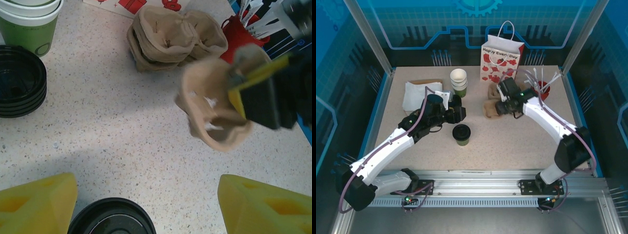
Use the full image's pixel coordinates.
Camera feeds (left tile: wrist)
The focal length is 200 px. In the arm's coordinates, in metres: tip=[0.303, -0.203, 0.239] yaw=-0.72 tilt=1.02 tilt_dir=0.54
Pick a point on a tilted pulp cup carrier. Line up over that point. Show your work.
Tilted pulp cup carrier: pixel (210, 115)
Going straight down, the gripper lands at: (91, 198)
Error right in the picture ≈ 0.136 m
Error up in the picture ≈ 0.104 m
Picture right, in the arm's axes = (cos(yaw), sin(yaw)) = (cos(-0.72), sin(-0.72)) = (0.752, -0.659)
Picture up, in the arm's axes = (-sin(yaw), cos(yaw)) = (0.659, 0.752)
Move = error right × picture right + error up × picture up = 0.136 × (0.752, -0.659) + 0.104 × (0.659, 0.752) = (0.171, -0.011) m
Goal = tip + move = (0.303, -0.203) + (0.171, -0.011) = (0.474, -0.214) m
Distance to move = √(0.171² + (-0.011)²) = 0.171 m
Lined up to begin with (within 0.02 m)? 0.171 ≥ 0.02, so no
